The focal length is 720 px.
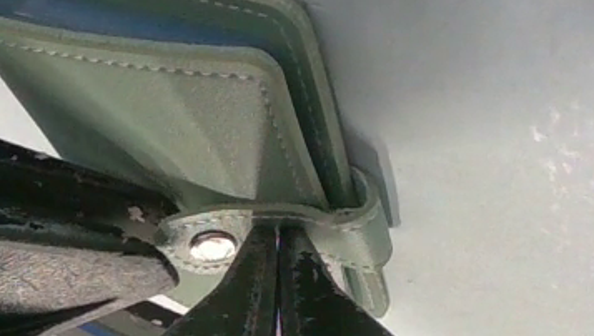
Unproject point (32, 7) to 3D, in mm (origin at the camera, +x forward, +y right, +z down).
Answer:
(131, -49, -30)

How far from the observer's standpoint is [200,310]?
97 mm

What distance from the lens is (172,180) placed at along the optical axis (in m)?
0.147

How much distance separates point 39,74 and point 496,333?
11.4 centimetres

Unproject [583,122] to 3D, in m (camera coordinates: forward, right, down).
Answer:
(0.100, 0.040, -0.006)

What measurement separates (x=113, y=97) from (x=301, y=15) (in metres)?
0.042

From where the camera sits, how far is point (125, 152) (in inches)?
5.75

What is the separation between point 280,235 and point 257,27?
4.2 centimetres

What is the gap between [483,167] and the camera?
0.119 m

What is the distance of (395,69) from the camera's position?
0.110 metres

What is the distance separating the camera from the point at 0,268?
13.5cm

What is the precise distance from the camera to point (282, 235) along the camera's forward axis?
0.447ft

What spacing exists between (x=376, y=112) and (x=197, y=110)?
3.1 cm

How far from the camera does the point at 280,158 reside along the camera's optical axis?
0.128m

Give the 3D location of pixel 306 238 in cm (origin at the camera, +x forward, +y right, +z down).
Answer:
(13.4, 0.2, 1.3)

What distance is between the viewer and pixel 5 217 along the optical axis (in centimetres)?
13.1
